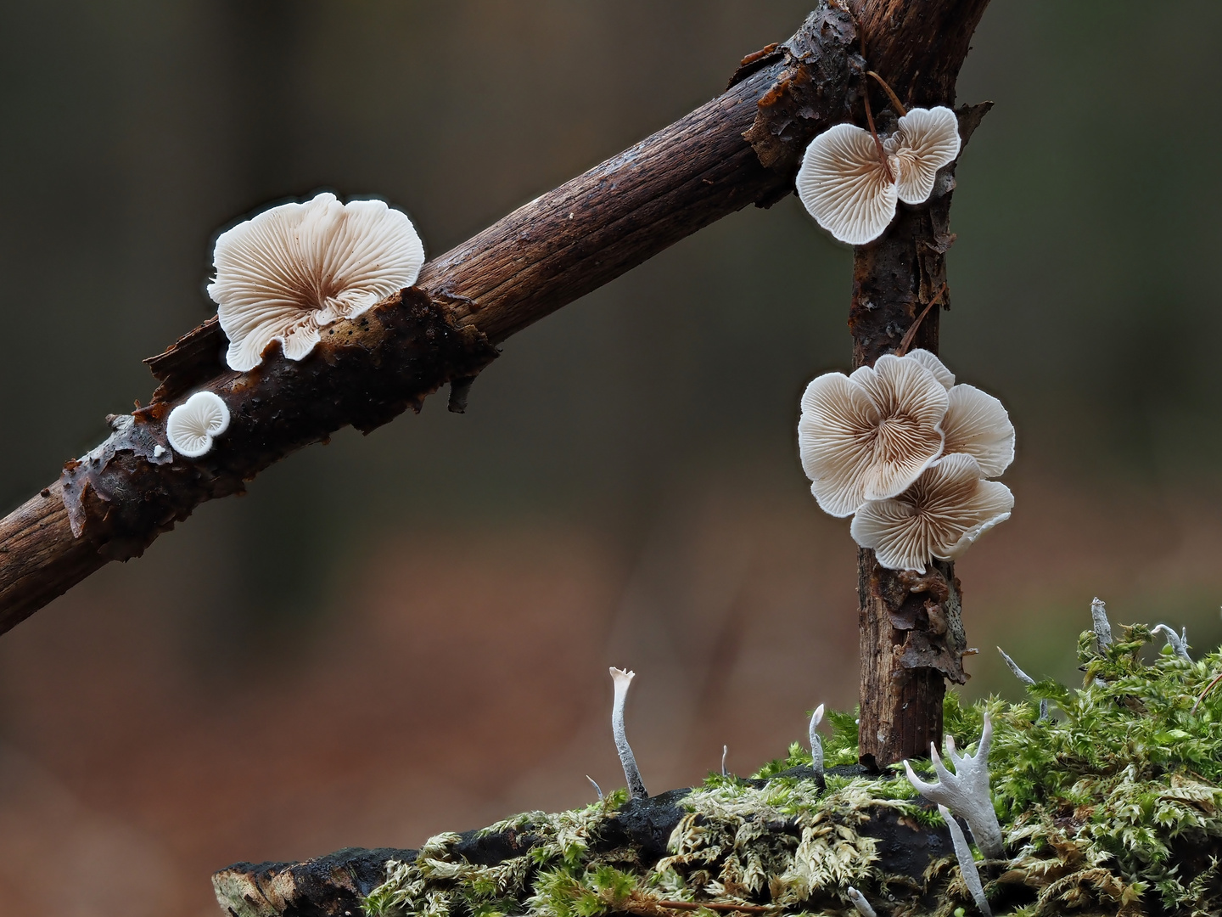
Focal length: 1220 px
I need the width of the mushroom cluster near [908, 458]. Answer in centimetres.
2.3 cm
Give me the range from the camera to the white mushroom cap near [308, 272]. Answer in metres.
0.129 m
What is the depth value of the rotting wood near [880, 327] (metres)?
0.129 m
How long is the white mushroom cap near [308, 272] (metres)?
0.022 m
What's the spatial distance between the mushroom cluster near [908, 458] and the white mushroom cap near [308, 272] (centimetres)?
6.5 cm
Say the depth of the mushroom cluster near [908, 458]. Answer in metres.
0.124 m
